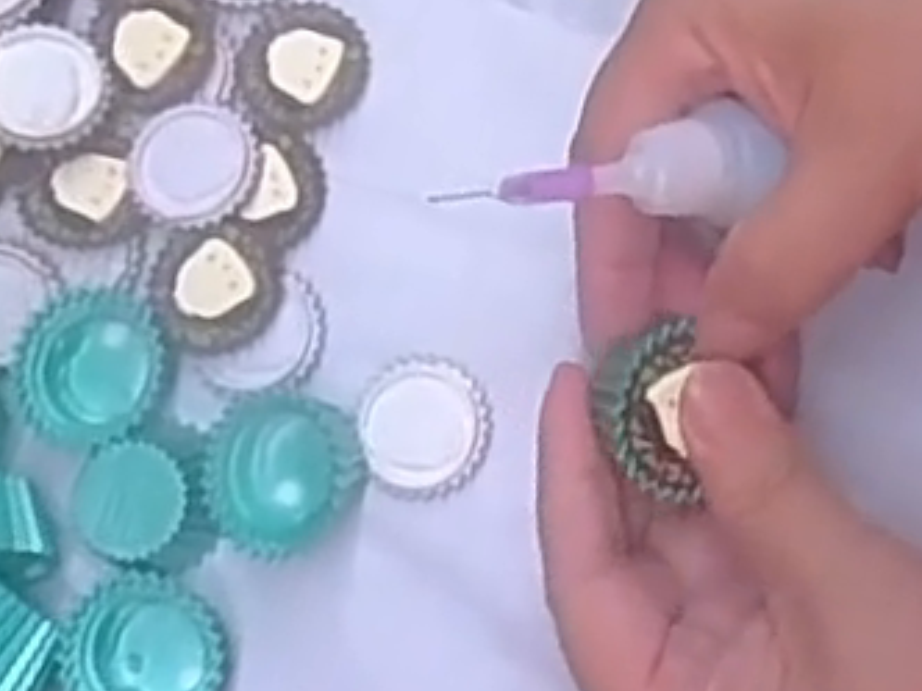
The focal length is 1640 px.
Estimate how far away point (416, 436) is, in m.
0.343
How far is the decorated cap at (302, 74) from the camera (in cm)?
36.0
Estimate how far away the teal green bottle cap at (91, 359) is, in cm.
34.7
